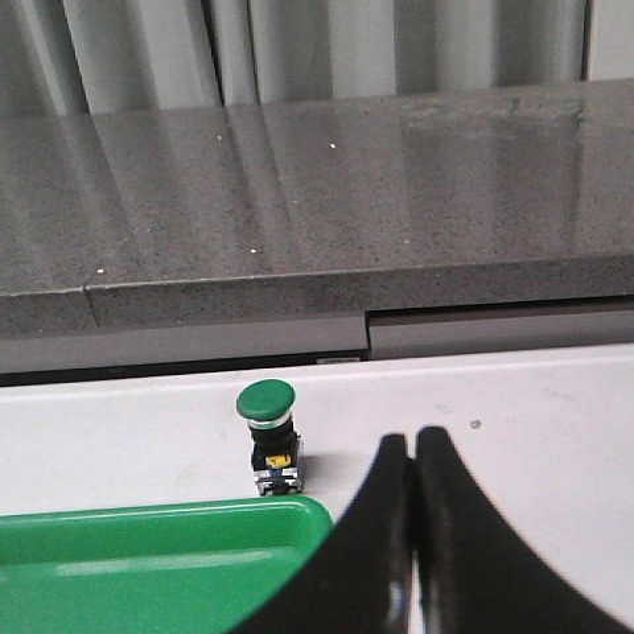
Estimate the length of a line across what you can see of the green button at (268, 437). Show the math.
Real span ≈ 3.2 cm
Opposite edges: (250, 439), (298, 434)
Apparent span = √((298 - 250)² + (439 - 434)²) = 48 px
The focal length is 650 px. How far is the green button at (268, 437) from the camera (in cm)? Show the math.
Distance from the camera = focal length × real span / apparent span = 650 × 3.2 / 48 = 43.3 cm
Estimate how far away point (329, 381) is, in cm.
57.0
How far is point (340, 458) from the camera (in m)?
0.49
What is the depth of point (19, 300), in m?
0.54
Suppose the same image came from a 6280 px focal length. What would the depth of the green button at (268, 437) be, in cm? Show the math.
Distance from the camera = focal length × real span / apparent span = 6280 × 3.2 / 48 = 418.7 cm
